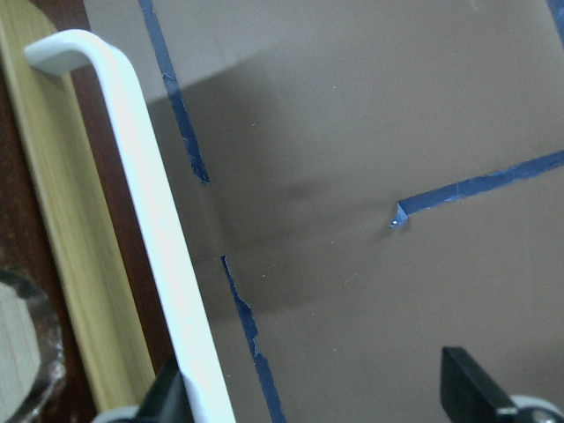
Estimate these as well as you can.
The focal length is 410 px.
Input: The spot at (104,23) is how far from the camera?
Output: 30.5 centimetres
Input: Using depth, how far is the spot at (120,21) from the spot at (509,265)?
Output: 31.4 centimetres
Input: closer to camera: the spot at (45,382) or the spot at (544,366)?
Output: the spot at (45,382)
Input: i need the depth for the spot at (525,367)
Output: 23.9 centimetres
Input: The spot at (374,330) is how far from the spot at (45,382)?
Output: 18.7 centimetres
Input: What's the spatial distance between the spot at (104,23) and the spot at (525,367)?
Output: 36.9 centimetres
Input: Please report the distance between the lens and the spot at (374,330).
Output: 26.2 centimetres
